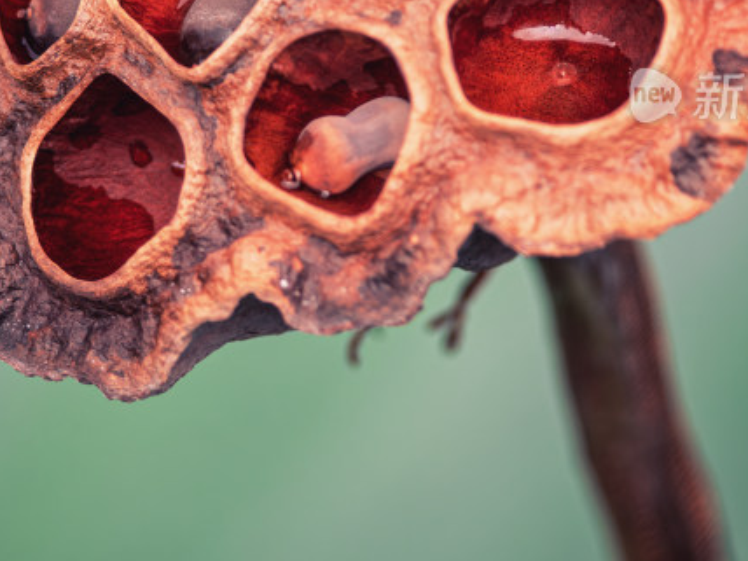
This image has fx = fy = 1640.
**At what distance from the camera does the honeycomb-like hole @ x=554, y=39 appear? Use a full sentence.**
Seen from the camera, the honeycomb-like hole @ x=554, y=39 lies at a depth of 5.2 in.

